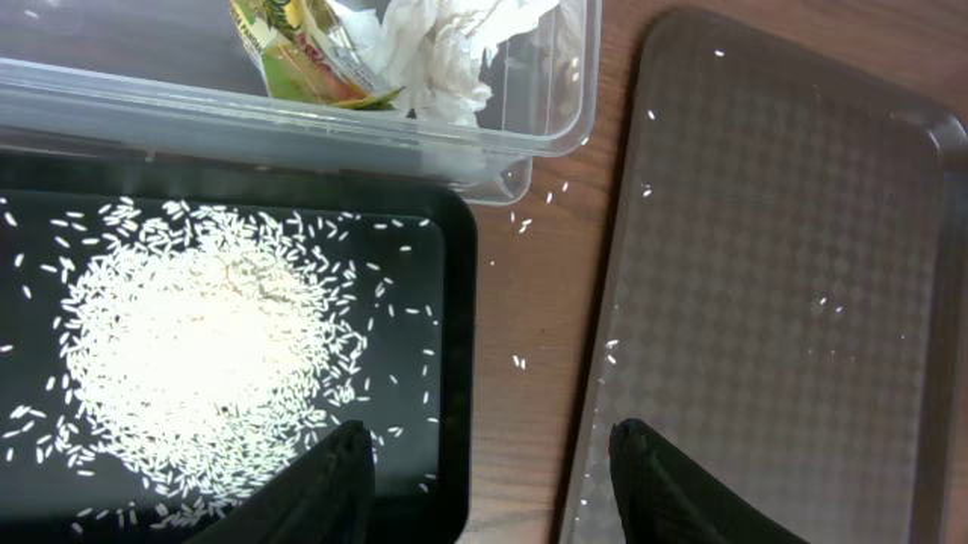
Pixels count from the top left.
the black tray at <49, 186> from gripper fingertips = 26.6 centimeters
